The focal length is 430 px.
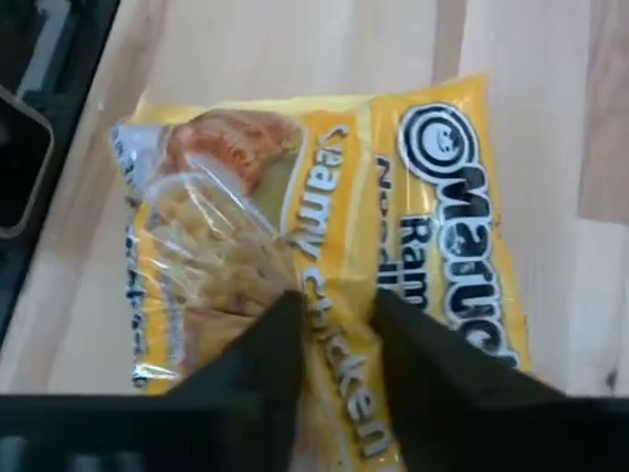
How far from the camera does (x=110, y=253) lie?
0.120m

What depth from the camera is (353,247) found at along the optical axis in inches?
3.64

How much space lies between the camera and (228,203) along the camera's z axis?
95mm

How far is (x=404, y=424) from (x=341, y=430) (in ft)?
0.049

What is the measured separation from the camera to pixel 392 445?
91 mm

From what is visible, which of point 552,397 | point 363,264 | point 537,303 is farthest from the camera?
point 537,303

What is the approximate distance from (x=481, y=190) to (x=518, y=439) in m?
0.062

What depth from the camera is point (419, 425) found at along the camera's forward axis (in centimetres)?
7.4

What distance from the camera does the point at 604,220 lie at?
0.115 m

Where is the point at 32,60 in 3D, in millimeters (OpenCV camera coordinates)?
(-86, -53, 125)

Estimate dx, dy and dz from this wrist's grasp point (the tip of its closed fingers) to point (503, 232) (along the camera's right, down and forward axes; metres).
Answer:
(0.044, -0.020, 0.006)

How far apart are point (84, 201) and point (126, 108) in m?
0.030

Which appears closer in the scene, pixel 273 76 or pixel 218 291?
pixel 218 291

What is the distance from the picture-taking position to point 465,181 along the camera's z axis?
9.7cm

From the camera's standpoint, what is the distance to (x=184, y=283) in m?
0.095

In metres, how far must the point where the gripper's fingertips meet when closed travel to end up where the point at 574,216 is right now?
0.068

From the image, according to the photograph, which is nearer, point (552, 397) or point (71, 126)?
point (552, 397)

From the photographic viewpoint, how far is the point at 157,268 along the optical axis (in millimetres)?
96

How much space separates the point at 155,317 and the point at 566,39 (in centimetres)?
13.4

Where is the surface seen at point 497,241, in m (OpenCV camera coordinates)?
(0.041, 0.001, 0.097)

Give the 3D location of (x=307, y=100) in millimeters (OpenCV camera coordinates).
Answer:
(-2, -33, 103)

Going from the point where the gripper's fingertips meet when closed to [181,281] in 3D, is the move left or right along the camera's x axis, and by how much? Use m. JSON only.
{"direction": "left", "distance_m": 0.037}

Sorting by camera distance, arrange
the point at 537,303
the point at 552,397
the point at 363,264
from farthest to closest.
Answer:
the point at 537,303 → the point at 363,264 → the point at 552,397

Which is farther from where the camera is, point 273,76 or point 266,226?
point 273,76

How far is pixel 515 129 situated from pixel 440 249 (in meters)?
0.049

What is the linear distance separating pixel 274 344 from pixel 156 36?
10.3 cm
